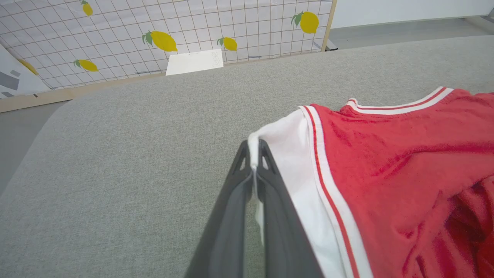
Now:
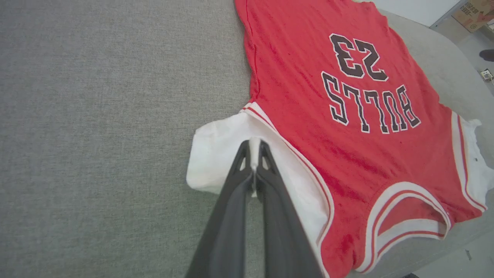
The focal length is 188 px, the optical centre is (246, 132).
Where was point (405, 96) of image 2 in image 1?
out of view
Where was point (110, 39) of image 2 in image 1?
[134, 214]
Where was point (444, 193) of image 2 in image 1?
out of view
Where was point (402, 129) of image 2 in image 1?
out of view
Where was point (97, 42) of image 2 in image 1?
[124, 221]
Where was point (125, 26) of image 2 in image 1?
[147, 194]
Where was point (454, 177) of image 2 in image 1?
out of view
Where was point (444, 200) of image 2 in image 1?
out of view
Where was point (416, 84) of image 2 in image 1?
out of view
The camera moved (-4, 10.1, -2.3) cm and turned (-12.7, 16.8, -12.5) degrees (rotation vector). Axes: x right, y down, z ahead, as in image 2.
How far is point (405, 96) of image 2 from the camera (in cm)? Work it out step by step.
Same point in image 1: out of view, so can't triangulate
Depth ≈ 27.3 cm
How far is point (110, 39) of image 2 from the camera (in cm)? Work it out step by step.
Same point in image 1: (134, 214)
Lens distortion: small
With the camera's turn undone = (134, 214) rotated by (12.7, -16.8, 12.5) degrees = (37, 146)
Disparity in y = 146 - 39 = 107 px
Pixels from centre = 146 - 132 = 14 px
Depth = (focal length * move down - pixels from centre * move ahead) / disparity = (188 * 10.1 - 14 * (-2.3)) / 107 = (1898.8 - (-32.2)) / 107 = 1931 / 107 = 18.0 cm
